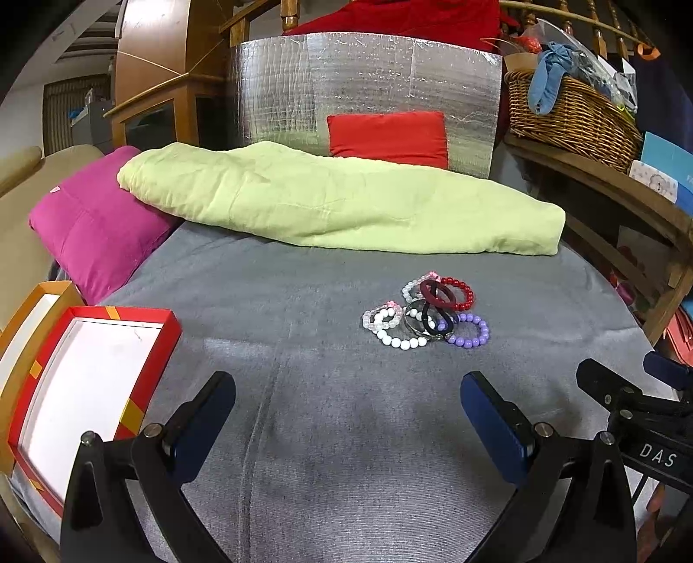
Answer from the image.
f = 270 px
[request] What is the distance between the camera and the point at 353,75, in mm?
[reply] 695 mm
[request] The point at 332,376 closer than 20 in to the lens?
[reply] yes
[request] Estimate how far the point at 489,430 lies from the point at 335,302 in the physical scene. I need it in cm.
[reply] 25.5 cm
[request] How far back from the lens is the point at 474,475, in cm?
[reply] 15.3 cm
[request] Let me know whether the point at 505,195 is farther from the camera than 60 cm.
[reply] no
